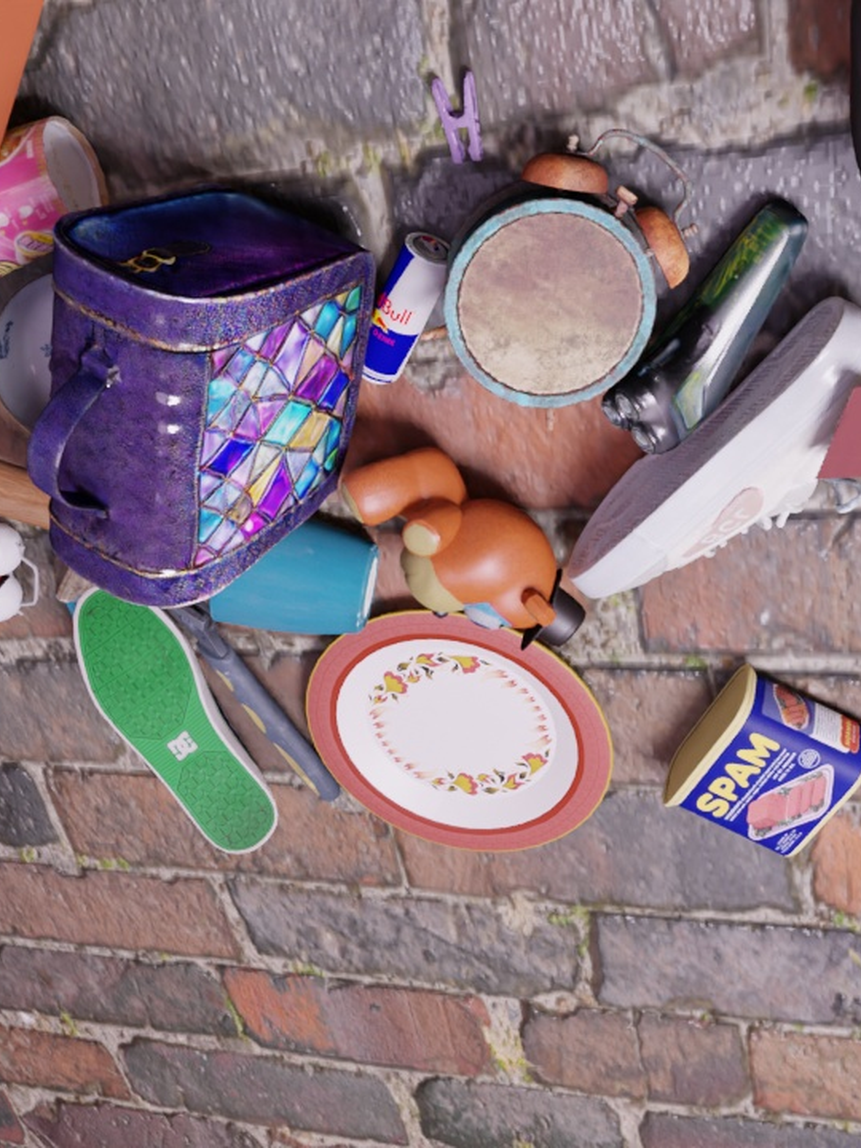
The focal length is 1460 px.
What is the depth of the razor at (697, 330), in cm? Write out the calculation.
Edges: (807, 221), (632, 436)
Physical span parallel to the image plane ≈ 15.3 cm
Span in pixels = √((807 - 632)² + (436 - 221)²) = 277 px
Distance = focal length × physical span / span in pixels = 1460 × 15.3 / 277 = 80.6 cm
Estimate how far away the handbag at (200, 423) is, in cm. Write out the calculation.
Edges: (205, 188), (205, 601)
Physical span parallel to the image plane ≈ 23.9 cm
Span in pixels = 601 - 188 = 413 px
Distance = focal length × physical span / span in pixels = 1460 × 23.9 / 413 = 84.5 cm
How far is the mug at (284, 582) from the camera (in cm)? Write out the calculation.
Edges: (210, 599), (373, 598)
Physical span parallel to the image plane ≈ 11.3 cm
Span in pixels = √((373 - 210)² + (599 - 598)²) = 163 px
Distance = focal length × physical span / span in pixels = 1460 × 11.3 / 163 = 101.2 cm
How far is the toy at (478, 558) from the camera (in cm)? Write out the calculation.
Edges: (353, 470), (575, 634)
Physical span parallel to the image plane ≈ 17.6 cm
Span in pixels = √((575 - 353)² + (634 - 470)²) = 276 px
Distance = focal length × physical span / span in pixels = 1460 × 17.6 / 276 = 93.1 cm
